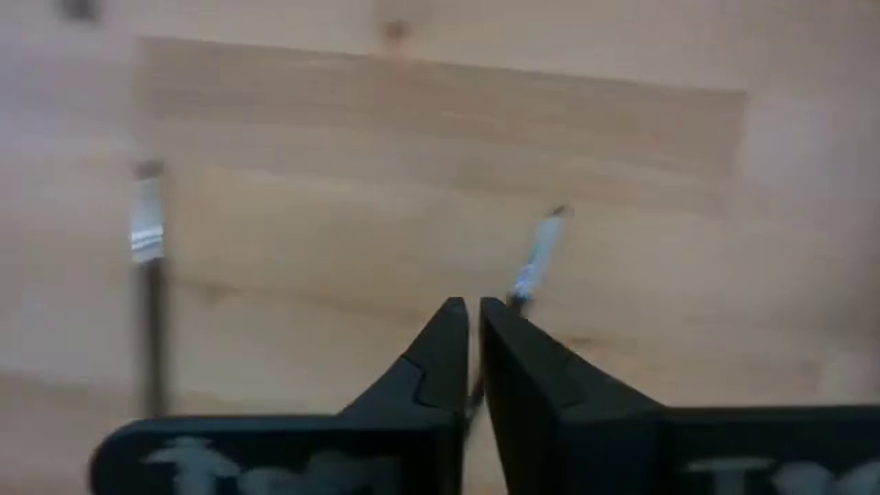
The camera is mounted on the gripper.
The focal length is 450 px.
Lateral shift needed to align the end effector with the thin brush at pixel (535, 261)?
right 25 mm
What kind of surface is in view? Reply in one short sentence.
It is a light-coloured wooden surface.
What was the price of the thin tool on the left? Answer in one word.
Unknown
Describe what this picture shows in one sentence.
A black two-fingered gripper is held over a pale wooden surface where two thin, dark-handled tools with silvery sections, which look like brushes, are lying.
